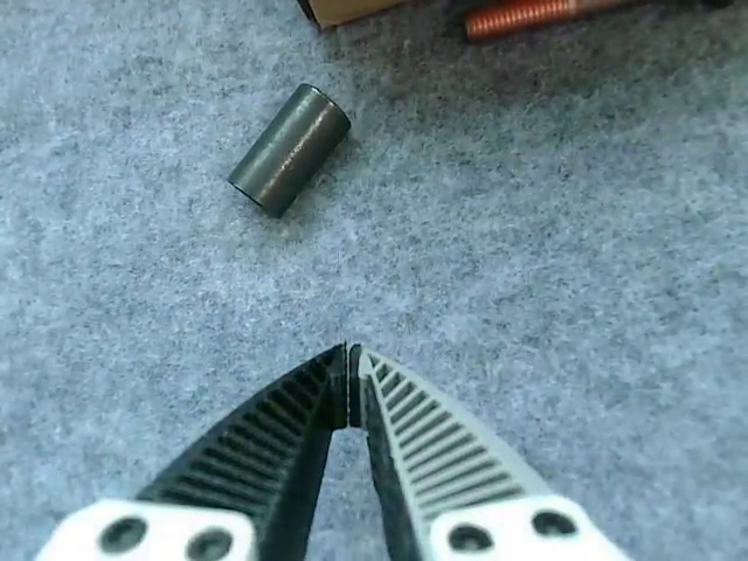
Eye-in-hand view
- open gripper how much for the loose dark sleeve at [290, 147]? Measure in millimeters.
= 17
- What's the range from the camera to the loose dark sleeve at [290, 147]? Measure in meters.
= 0.14
